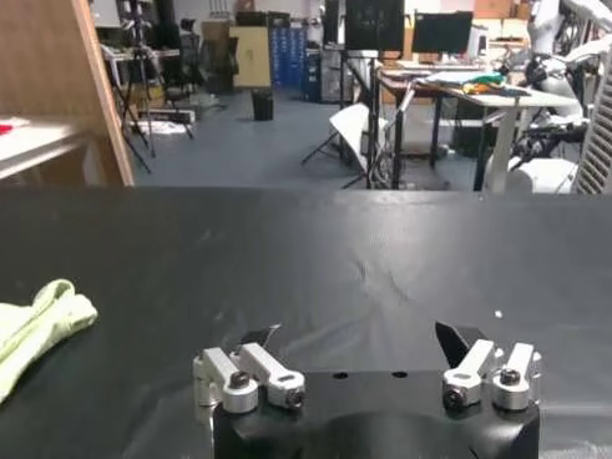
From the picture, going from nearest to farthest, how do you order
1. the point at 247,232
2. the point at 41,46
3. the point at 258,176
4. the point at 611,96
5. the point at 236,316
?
the point at 236,316
the point at 247,232
the point at 611,96
the point at 41,46
the point at 258,176

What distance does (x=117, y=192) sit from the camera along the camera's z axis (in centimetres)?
64.7

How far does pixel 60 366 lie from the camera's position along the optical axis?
1.050ft

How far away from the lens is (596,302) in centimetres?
35.2

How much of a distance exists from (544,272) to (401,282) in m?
0.15

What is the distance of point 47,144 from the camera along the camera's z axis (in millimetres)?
1044

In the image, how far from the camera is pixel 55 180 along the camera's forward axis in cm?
126.5

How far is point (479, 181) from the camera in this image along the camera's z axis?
2.28 metres

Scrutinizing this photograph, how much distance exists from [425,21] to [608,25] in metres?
1.77

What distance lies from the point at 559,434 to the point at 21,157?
3.653 feet

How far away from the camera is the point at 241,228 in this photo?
52.1 centimetres

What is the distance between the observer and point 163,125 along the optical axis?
4.71 m

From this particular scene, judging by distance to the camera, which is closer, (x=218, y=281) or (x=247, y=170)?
(x=218, y=281)

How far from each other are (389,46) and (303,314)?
1944mm

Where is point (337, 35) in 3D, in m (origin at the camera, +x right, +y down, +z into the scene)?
(0.217, -1.323, 2.807)

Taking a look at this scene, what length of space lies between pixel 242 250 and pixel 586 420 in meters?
0.35

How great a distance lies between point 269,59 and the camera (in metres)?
7.18

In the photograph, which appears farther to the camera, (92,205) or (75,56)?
(75,56)

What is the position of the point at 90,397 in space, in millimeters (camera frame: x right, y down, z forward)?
(-147, 115, 290)

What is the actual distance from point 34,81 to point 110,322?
139.9 cm

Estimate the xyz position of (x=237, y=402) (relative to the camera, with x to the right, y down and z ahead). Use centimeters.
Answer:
(-2.4, 6.1, 14.7)

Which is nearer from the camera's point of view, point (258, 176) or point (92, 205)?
point (92, 205)

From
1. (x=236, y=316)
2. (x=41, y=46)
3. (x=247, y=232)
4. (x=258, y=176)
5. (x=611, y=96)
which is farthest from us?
(x=258, y=176)
